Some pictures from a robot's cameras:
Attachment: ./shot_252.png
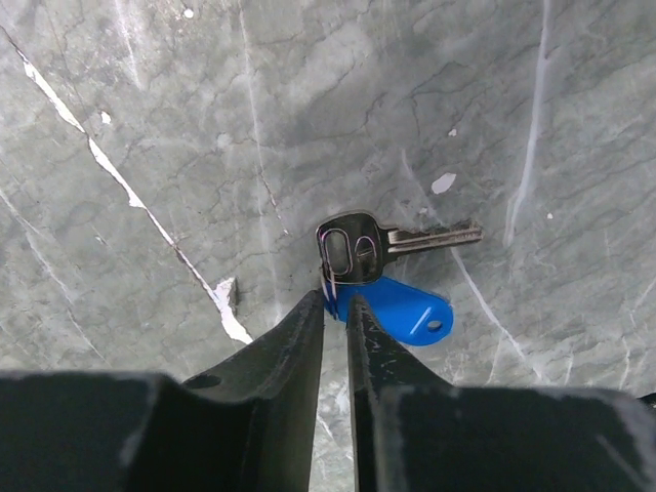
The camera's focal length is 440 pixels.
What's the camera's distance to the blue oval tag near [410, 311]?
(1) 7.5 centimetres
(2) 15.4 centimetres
(2) 15.4 centimetres

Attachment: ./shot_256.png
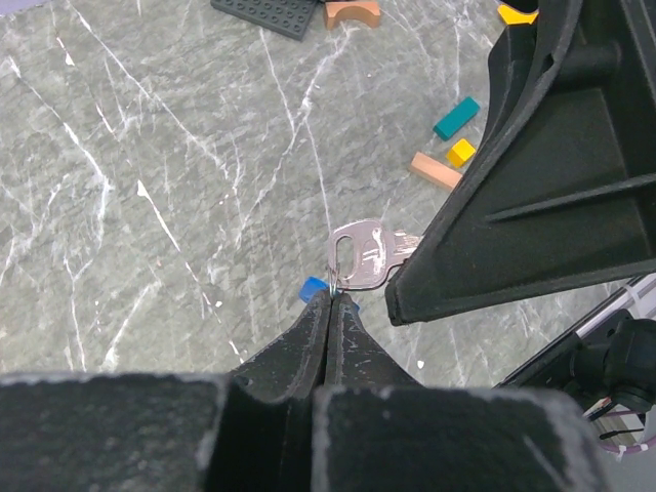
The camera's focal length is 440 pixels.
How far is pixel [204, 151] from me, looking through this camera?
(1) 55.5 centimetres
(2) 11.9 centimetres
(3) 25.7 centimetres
(1) 55.5 centimetres

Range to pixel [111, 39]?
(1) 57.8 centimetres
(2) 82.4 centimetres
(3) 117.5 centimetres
(1) 57.8 centimetres

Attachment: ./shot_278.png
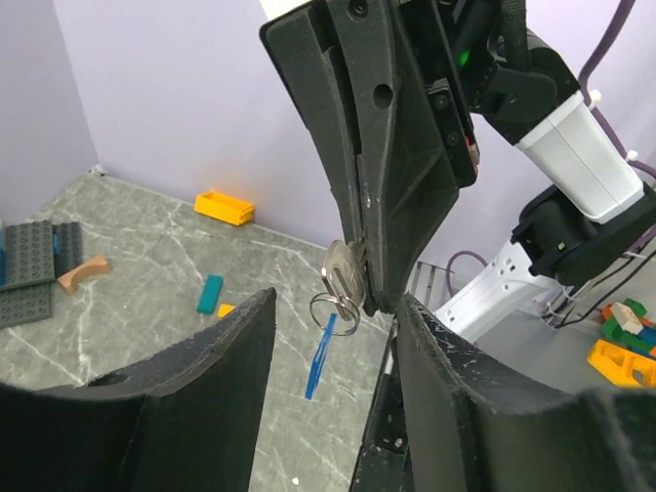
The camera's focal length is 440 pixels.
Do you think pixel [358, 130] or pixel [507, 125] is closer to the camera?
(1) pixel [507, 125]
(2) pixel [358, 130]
(2) pixel [358, 130]

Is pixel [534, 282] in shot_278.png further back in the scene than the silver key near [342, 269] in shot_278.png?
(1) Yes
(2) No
(1) Yes

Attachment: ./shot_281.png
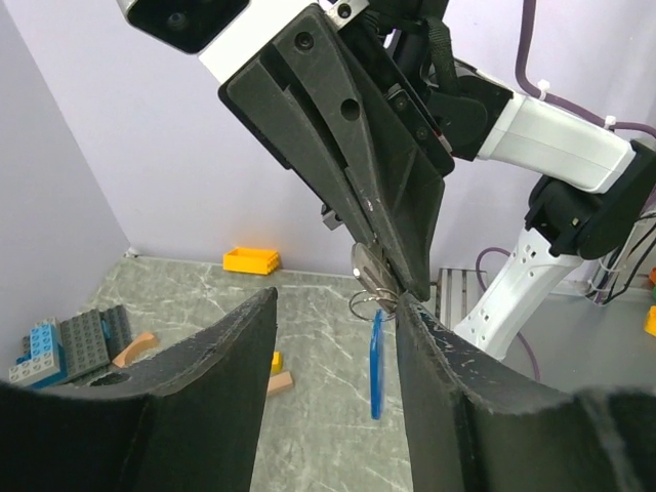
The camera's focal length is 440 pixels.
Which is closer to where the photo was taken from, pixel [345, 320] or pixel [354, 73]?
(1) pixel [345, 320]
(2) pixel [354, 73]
(2) pixel [354, 73]

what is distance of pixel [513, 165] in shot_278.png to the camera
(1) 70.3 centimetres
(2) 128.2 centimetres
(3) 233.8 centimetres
(1) 70.3 centimetres

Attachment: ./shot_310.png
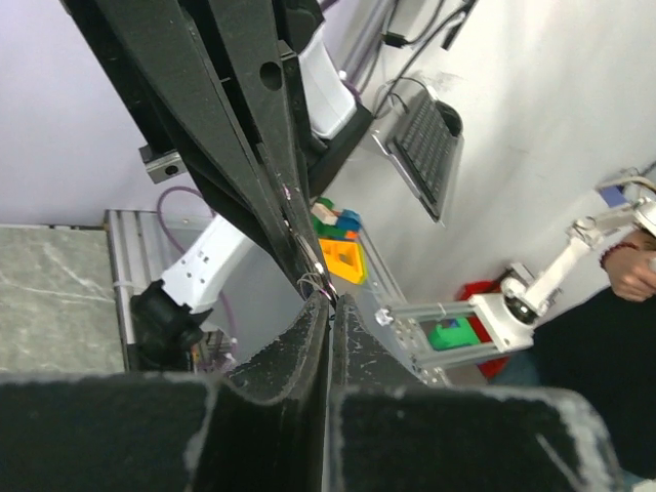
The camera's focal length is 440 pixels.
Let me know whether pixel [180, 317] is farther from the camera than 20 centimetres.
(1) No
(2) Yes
(2) Yes

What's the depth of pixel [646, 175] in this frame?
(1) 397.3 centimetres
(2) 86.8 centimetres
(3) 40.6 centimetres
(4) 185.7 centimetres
(4) 185.7 centimetres

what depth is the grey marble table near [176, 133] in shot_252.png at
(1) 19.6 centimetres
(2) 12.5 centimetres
(2) 12.5 centimetres

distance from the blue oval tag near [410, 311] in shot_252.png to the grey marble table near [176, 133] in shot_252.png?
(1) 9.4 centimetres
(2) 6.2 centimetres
(1) 9.4 centimetres

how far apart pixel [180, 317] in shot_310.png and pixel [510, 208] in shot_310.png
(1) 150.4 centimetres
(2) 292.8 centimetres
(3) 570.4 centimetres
(1) 150.4 centimetres

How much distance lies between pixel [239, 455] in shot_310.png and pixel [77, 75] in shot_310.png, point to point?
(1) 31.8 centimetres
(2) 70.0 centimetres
(2) 70.0 centimetres

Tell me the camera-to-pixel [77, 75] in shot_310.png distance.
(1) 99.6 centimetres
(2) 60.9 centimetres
(2) 60.9 centimetres

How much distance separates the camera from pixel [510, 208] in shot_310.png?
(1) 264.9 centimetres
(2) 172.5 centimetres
(2) 172.5 centimetres

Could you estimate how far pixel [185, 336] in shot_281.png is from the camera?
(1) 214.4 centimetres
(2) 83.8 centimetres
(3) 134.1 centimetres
(2) 83.8 centimetres

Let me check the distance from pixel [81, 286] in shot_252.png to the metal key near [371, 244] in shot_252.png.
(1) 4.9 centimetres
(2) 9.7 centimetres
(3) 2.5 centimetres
(2) 9.7 centimetres

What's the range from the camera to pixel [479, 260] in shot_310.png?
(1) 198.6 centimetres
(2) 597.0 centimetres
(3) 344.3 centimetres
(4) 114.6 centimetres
(1) 198.6 centimetres

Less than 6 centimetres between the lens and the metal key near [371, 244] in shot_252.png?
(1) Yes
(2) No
(2) No

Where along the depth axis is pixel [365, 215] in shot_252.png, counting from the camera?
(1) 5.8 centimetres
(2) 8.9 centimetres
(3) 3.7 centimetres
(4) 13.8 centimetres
(4) 13.8 centimetres

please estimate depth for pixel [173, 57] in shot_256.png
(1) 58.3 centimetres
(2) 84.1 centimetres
(1) 58.3 centimetres

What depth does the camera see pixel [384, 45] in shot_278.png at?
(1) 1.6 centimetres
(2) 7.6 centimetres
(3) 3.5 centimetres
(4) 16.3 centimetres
(4) 16.3 centimetres

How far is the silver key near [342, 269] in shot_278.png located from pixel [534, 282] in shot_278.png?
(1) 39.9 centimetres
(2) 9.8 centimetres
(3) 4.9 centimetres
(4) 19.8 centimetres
(1) 39.9 centimetres

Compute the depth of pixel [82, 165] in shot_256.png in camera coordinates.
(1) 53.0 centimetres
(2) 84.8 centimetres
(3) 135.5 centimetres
(1) 53.0 centimetres

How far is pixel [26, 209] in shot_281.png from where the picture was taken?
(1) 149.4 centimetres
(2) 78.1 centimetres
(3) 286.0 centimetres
(2) 78.1 centimetres

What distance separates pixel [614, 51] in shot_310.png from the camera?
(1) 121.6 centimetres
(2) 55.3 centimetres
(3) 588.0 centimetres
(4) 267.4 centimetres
(1) 121.6 centimetres

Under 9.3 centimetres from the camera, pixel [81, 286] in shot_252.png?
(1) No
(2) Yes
(1) No

